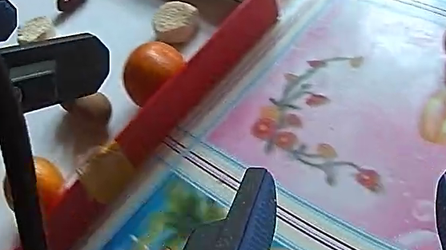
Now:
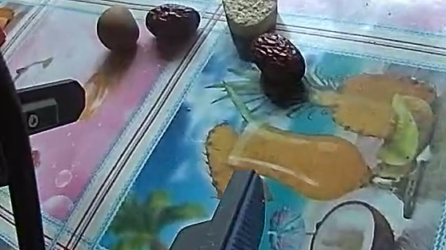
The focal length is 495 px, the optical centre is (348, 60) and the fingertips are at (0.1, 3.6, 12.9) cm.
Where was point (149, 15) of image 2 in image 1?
out of view
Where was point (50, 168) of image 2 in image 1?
[401, 196]
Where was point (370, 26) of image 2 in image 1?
out of view
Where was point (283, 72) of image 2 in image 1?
out of view
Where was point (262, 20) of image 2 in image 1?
out of view
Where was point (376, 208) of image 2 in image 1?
out of view
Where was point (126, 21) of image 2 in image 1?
out of view
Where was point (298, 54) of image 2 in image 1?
out of view
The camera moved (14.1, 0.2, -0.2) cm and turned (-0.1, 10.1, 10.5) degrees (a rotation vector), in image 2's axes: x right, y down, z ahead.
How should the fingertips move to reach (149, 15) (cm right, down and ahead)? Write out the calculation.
Match in image 1: out of view, so can't triangulate
Depth ~ 24.9 cm
Right of the camera ~ -10.7 cm
Down from the camera ~ -2.4 cm
From the fingertips = (right, down, depth) - fingertips = (-10.7, -2.4, 24.9) - (0.1, 3.6, 12.9) = (-10.8, -6.0, 12.0) cm
Would closing now pinch that exact spot? no
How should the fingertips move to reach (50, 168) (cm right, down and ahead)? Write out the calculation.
Match in image 1: (401, 196)
Lens distortion: too large to triangulate
Depth ~ 20.4 cm
Right of the camera ~ -14.4 cm
Down from the camera ~ 5.3 cm
From the fingertips = (right, down, depth) - fingertips = (-14.4, 5.3, 20.4) - (0.1, 3.6, 12.9) = (-14.5, 1.7, 7.5) cm
Would closing now pinch that exact spot? no
